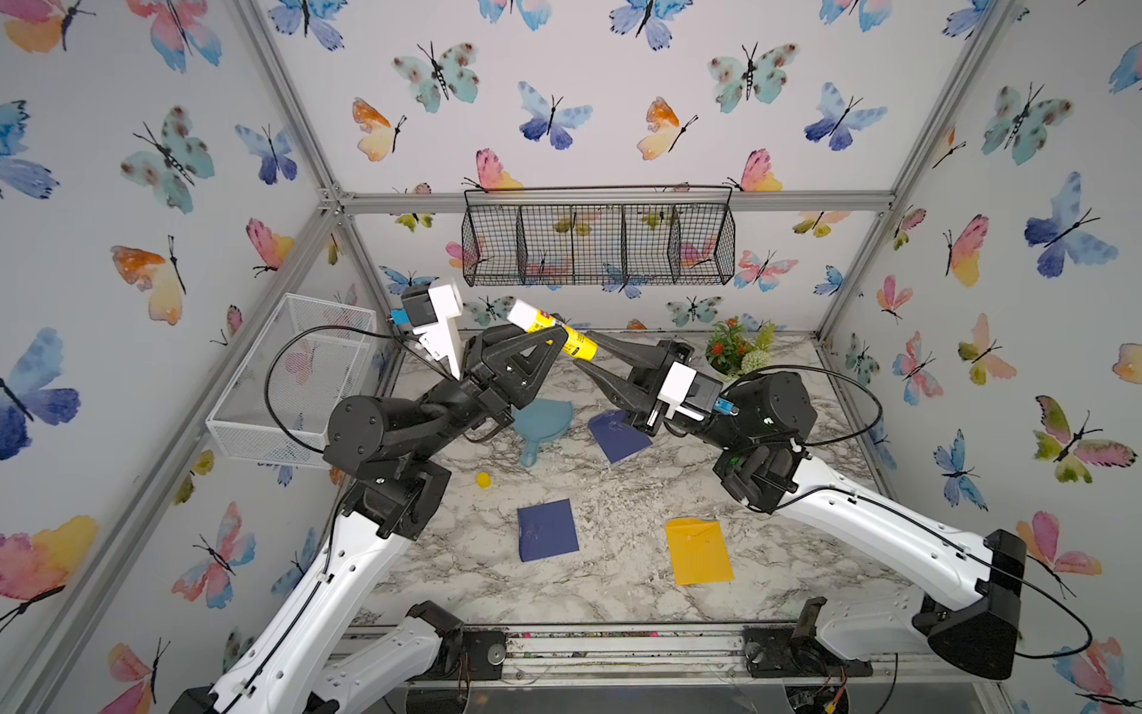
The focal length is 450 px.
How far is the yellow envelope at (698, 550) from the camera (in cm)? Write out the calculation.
Endpoints: (692, 518), (705, 582)
Real size ≈ 12.0 cm
Apparent size = sqrt((705 - 692)^2 + (582 - 518)^2) = 65 px
Depth = focal length * real size / apparent size = 450 * 12.0 / 65 = 83.1 cm
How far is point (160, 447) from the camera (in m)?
0.562
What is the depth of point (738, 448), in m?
0.499
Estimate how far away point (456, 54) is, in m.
0.771
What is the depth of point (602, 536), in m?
0.890
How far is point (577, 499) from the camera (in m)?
0.937
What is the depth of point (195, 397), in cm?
61.1
